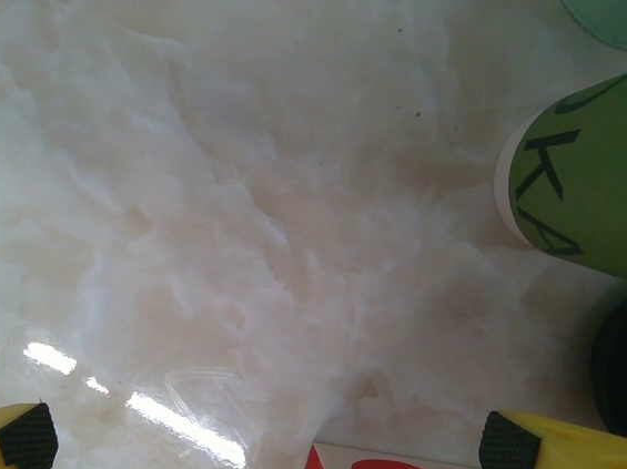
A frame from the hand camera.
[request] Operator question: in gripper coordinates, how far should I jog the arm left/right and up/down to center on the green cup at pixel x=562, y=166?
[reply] right by 9.3 cm; up by 4.1 cm
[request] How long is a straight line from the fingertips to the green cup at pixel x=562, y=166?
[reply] 12.3 cm
